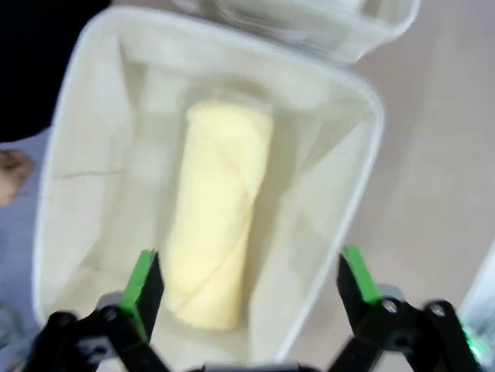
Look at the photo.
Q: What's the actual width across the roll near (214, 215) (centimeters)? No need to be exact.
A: 7 centimetres
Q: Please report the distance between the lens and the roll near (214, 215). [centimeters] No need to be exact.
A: 27 centimetres
